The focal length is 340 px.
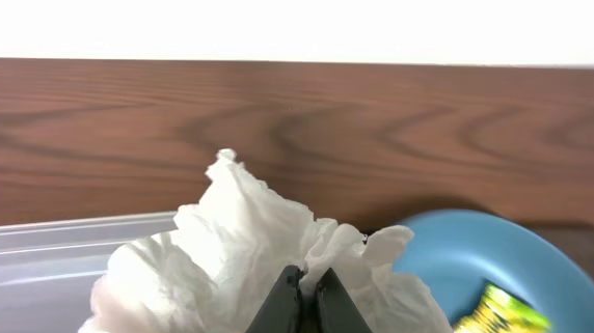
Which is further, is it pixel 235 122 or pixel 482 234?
pixel 235 122

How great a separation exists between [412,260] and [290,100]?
202 mm

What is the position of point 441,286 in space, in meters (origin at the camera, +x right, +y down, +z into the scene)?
(0.119, 0.099, 0.274)

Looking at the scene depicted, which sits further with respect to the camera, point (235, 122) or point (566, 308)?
point (235, 122)

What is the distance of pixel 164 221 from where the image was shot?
0.967 ft

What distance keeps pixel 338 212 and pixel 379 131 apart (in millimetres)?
102

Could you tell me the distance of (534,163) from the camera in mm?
342

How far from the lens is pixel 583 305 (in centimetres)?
23.4

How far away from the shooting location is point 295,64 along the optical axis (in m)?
0.39

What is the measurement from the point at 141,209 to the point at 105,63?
0.610 ft

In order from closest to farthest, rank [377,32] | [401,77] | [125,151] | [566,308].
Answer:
[566,308], [125,151], [377,32], [401,77]

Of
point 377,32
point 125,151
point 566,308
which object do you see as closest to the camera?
point 566,308

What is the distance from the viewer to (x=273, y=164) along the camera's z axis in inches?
12.91

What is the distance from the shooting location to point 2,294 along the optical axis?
0.26 meters

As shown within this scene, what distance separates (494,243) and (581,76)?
0.30 metres

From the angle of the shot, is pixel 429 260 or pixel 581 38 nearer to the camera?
pixel 429 260

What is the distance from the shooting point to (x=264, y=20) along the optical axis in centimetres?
34.7

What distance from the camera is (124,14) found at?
1.103 feet

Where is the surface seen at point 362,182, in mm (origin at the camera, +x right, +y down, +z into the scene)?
(64, 15, 324)

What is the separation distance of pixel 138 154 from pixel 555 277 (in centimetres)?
36.7

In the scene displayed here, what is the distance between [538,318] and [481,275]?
1.86 inches

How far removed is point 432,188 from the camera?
0.32 metres

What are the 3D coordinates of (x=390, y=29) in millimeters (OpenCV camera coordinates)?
(102, -148, 360)
